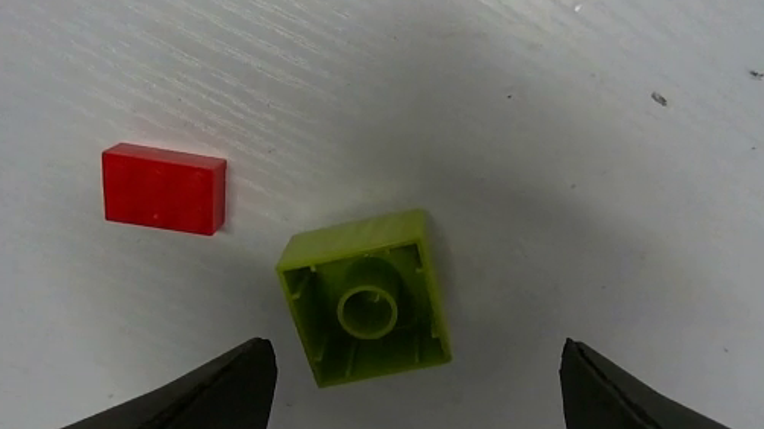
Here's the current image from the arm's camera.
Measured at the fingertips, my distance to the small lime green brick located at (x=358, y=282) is 2.9cm.
